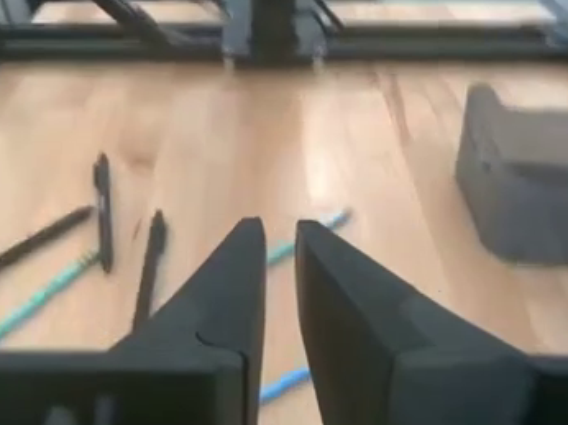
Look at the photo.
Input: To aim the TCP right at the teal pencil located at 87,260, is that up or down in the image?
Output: down
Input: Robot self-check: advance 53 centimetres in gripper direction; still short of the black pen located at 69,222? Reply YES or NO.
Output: NO
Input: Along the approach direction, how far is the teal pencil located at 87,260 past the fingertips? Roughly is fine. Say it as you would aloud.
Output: twenty-six centimetres
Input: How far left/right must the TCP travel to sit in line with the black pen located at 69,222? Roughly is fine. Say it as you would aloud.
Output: fourteen centimetres to the left
